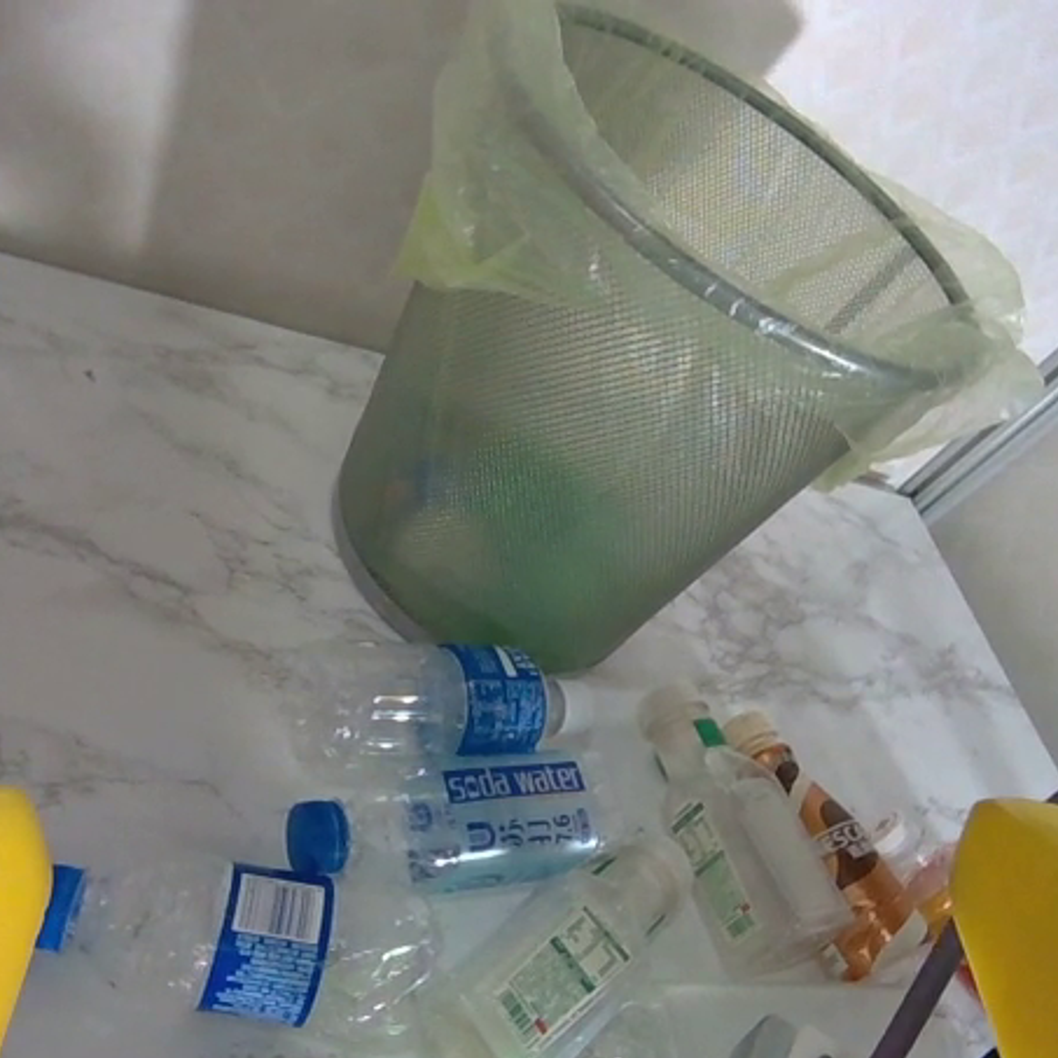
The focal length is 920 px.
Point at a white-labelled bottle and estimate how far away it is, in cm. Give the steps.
Location: (510, 1017)
Opposite edges: (511, 915), (607, 1024)
Size in pixels = sqrt((607 - 511)^2 + (1024 - 915)^2) = 145 px
Physical size: about 5.9 cm
Distance = focal length * physical size / size in pixels = 920 * 5.9 / 145 = 37.4 cm
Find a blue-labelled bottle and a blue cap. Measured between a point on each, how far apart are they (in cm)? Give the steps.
Blue-labelled bottle: pixel (500, 818), depth: about 42.0 cm
Blue cap: pixel (318, 839), depth: about 39.3 cm
Difference in the image plane: about 7.9 cm
Depth difference = 42.0 - 39.3 = 2.7 cm
Total distance = sqrt(difference in the image plane^2 + depth difference^2) = sqrt(7.9^2 + 2.7^2) = 8.3 cm
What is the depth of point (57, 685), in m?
0.42
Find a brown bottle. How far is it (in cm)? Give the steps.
Location: (891, 921)
Opposite edges: (742, 715), (885, 959)
Size in pixels = sqrt((885 - 742)^2 + (959 - 715)^2) = 283 px
Physical size: about 16.0 cm
Distance = focal length * physical size / size in pixels = 920 * 16.0 / 283 = 52.0 cm
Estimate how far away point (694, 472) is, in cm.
39.2
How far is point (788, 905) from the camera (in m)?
0.47
